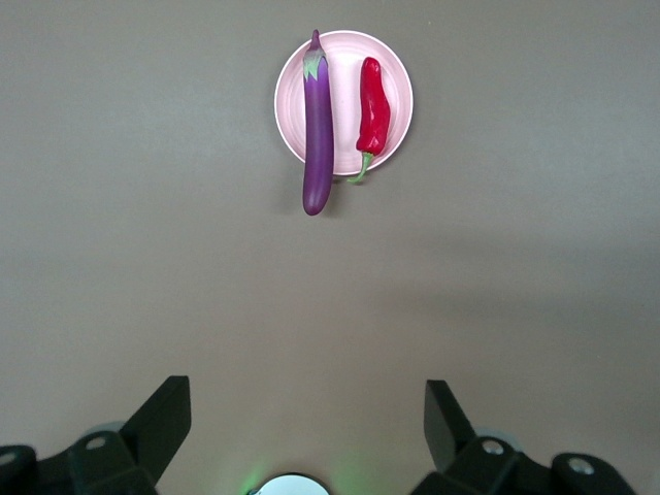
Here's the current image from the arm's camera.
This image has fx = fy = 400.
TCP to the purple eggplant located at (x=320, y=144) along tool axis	397 mm.
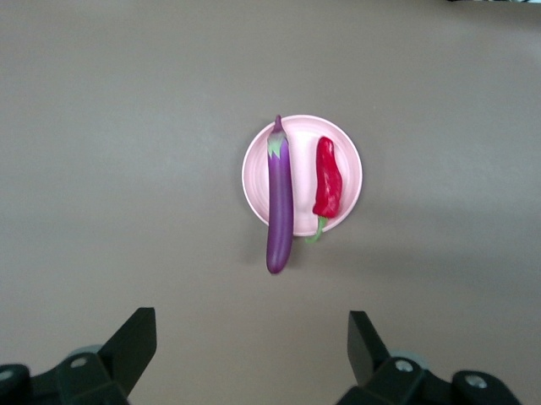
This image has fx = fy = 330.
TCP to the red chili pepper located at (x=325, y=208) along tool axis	366 mm.
